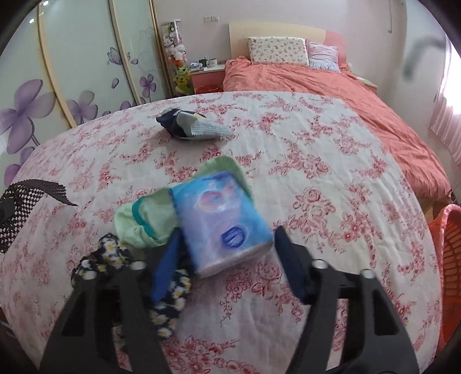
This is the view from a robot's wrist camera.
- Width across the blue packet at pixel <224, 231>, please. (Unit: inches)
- 2.0 inches
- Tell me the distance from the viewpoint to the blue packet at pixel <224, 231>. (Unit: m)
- 0.107 meters
